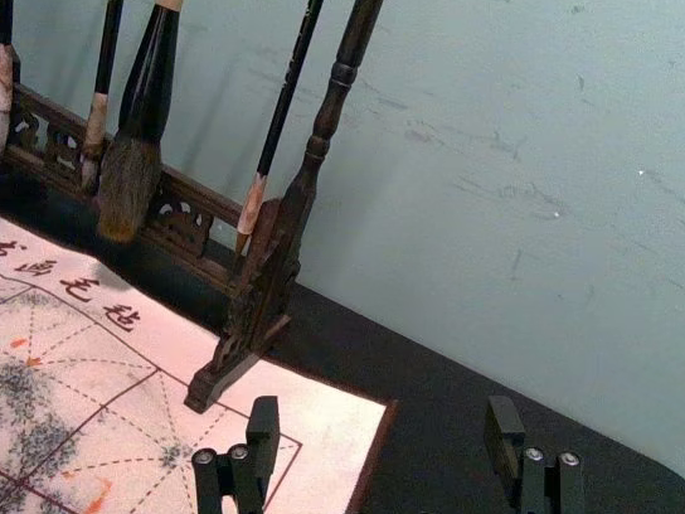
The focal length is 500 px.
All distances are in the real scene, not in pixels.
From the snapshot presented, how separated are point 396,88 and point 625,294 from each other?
0.764 feet

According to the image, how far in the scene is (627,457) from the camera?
1.267 feet

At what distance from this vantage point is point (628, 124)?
1.084 ft

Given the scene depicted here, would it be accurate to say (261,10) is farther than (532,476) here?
Yes

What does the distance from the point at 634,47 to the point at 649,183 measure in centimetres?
9.2

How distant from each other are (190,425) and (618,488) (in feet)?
1.005

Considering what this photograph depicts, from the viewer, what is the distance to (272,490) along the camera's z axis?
26.4 cm

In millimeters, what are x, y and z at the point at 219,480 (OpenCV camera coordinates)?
(-34, 61, 137)

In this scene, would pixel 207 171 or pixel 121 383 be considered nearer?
pixel 121 383

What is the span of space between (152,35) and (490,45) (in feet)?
0.728

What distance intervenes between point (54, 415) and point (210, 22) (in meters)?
0.315

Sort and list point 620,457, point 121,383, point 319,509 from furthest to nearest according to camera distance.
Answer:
point 620,457 → point 121,383 → point 319,509

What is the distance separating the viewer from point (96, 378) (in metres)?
0.282

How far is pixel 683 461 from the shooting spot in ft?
1.279

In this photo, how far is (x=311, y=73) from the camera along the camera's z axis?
15.51 inches

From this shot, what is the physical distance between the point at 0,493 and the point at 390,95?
333 mm

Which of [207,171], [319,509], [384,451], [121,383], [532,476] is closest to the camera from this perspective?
[532,476]

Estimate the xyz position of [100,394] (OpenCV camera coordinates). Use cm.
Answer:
(-13.2, 7.6, 27.4)

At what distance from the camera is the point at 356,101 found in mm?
388

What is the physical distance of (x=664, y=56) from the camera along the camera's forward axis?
0.312 m

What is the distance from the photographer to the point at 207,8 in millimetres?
406

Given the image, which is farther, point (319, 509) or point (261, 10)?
point (261, 10)

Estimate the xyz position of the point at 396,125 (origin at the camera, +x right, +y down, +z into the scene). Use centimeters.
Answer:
(4.2, -10.2, 38.3)
